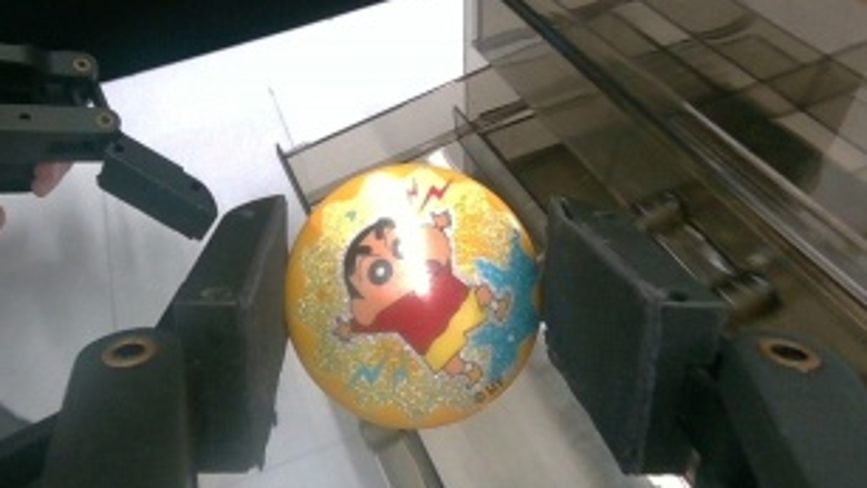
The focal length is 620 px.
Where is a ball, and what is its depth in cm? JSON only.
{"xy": [413, 291], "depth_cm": 8.4}
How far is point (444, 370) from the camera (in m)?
0.084
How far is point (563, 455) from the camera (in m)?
0.187
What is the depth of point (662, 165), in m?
0.135
